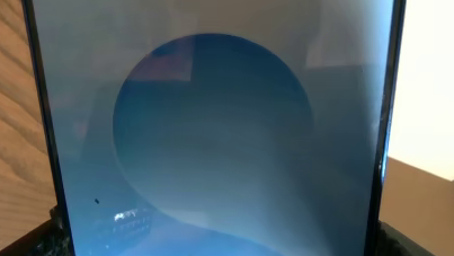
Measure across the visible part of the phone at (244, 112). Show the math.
Physical size ≈ 7.2 cm
Endpoints: (42, 112), (389, 112)
Size in pixels = 389 - 42 = 347 px
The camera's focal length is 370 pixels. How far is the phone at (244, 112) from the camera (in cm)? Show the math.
Distance = focal length · physical size / size in pixels = 370 · 7.2 / 347 = 7.7 cm
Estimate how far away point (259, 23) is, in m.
0.07
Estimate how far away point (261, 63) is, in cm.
7.2
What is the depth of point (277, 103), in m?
0.07
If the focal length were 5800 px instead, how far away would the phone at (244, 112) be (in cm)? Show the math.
Distance = focal length · physical size / size in pixels = 5800 · 7.2 / 347 = 120.3 cm
